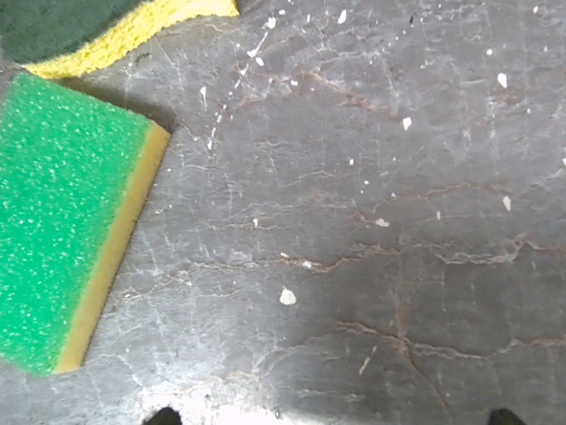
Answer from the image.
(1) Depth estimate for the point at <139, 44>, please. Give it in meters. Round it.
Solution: It's 0.20 m away.
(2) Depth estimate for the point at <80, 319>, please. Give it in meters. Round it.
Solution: It's 0.17 m away.
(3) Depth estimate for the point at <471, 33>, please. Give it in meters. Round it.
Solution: It's 0.16 m away.
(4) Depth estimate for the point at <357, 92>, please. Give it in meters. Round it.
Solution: It's 0.17 m away.
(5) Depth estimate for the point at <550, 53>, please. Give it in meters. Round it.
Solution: It's 0.15 m away.
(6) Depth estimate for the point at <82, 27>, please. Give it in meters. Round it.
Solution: It's 0.18 m away.
